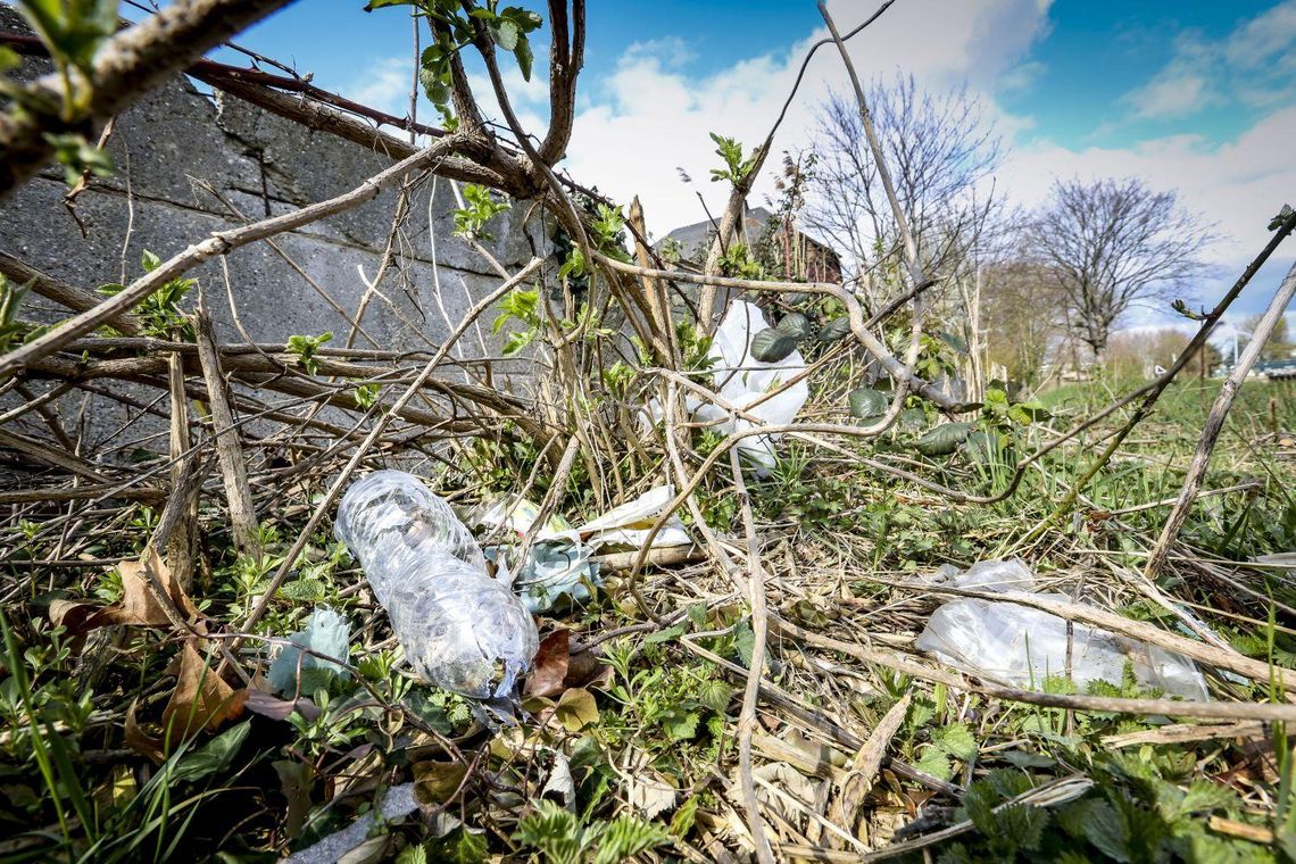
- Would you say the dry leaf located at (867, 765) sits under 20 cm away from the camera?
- no
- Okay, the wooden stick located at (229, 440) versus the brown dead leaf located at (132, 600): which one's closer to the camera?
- the brown dead leaf
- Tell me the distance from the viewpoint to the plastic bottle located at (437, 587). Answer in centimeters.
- about 56.0 cm
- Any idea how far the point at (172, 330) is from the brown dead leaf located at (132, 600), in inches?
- about 9.4 in
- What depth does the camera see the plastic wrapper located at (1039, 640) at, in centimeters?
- about 54.6 cm
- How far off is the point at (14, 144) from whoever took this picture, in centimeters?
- about 22.4 cm
